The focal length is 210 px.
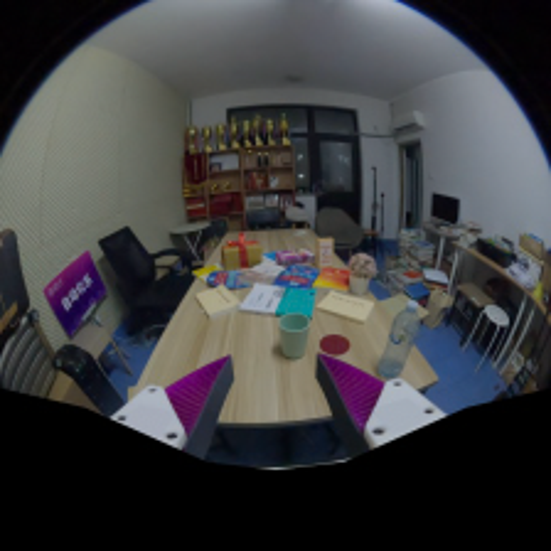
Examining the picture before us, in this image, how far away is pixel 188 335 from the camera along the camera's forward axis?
25.77 inches

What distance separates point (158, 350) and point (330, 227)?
2890 mm

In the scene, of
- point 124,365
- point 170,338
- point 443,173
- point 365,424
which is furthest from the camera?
point 443,173

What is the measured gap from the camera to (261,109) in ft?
9.470

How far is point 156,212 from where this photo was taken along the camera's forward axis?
2384 mm

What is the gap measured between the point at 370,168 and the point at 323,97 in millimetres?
1603

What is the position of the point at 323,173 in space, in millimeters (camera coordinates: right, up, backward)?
(811, 1757, -3396)

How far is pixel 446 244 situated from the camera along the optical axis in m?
2.186

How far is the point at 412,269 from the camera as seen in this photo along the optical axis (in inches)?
81.47

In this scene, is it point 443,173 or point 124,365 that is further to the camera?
point 443,173

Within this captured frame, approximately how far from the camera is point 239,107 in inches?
111.54

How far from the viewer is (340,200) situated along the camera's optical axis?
359.4cm

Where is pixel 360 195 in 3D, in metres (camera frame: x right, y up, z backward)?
(1.519, 1.433, -3.522)

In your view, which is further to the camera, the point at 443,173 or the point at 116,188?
the point at 443,173

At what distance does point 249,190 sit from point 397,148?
2.940m

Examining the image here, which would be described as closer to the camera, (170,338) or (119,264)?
(170,338)

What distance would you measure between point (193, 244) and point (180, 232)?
1.278 ft

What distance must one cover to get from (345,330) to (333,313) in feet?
0.316

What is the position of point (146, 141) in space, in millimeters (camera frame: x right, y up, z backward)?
(-1580, 1609, -1841)

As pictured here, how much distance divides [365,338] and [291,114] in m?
3.765

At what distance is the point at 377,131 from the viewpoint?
9.805ft

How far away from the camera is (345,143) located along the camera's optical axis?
3157 millimetres

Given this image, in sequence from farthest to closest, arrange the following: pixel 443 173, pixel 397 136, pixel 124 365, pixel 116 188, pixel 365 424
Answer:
pixel 397 136 > pixel 443 173 > pixel 116 188 > pixel 124 365 > pixel 365 424
